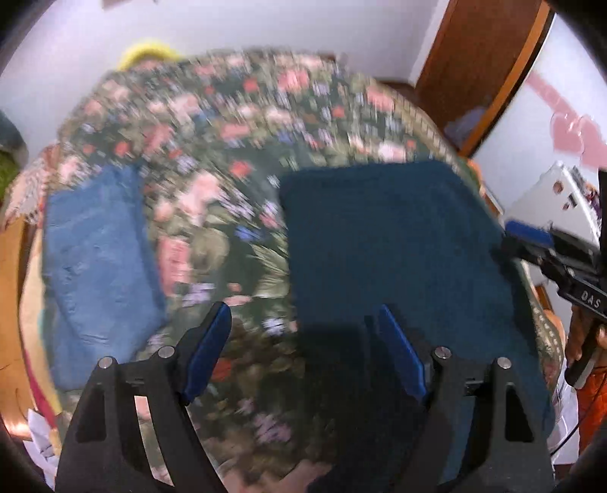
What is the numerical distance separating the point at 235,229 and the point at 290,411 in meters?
0.15

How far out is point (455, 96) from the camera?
132.4 cm

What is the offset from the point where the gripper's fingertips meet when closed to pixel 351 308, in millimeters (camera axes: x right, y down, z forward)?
(34, 11, 32)

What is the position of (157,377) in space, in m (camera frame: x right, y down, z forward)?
(-0.053, 0.047, 0.061)

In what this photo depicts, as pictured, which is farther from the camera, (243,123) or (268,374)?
(243,123)

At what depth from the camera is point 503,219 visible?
2.771ft

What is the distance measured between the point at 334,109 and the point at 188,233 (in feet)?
0.94

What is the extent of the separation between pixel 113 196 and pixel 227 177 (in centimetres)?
19.1

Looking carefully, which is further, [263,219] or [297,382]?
[263,219]

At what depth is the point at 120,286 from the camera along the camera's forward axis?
7.21 inches

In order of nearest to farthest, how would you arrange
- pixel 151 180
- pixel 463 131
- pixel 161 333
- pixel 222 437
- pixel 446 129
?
pixel 222 437
pixel 161 333
pixel 151 180
pixel 463 131
pixel 446 129

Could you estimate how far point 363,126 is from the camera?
0.31m

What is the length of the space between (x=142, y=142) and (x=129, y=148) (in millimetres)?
27

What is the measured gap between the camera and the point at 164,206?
0.688ft

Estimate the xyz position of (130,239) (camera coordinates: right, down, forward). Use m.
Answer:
(-0.192, -0.007, 0.204)

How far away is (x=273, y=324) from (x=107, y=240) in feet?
0.78

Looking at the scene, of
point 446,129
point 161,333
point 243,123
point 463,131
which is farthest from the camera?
point 446,129

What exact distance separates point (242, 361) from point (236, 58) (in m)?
0.56

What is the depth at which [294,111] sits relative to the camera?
31.3cm

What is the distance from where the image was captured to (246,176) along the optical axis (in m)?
0.22

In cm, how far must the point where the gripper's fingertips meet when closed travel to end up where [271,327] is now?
4.8

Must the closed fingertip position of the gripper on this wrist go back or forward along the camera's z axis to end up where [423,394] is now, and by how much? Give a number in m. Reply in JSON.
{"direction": "back", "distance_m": 0.073}

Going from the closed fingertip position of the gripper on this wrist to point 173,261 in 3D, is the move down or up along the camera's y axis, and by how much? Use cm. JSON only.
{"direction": "up", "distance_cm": 2.1}

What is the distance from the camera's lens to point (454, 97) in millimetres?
1333

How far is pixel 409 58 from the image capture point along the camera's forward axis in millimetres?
1447

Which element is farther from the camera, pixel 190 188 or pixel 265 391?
pixel 190 188

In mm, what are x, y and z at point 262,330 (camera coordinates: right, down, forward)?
(-30, 61, 158)
